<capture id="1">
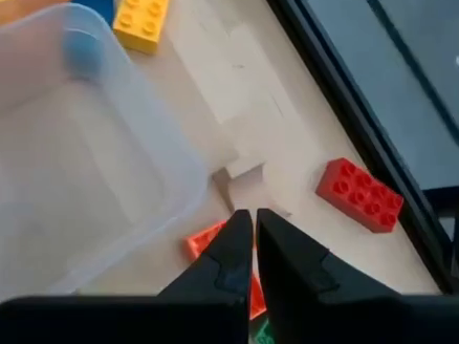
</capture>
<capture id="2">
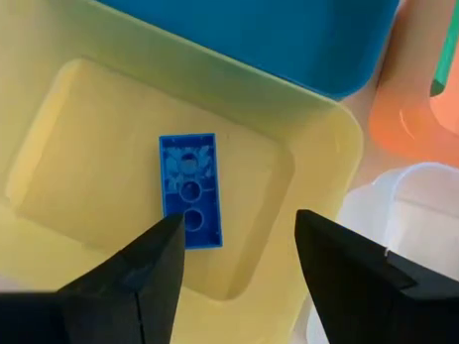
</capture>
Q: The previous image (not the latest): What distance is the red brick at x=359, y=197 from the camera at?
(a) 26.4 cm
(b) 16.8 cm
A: (a) 26.4 cm
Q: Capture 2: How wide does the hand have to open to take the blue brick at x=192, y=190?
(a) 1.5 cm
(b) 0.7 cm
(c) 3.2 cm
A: (c) 3.2 cm
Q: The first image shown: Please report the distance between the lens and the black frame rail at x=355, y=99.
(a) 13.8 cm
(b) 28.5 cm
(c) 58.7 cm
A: (b) 28.5 cm
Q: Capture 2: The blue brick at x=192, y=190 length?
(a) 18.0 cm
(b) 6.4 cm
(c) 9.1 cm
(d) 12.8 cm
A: (b) 6.4 cm
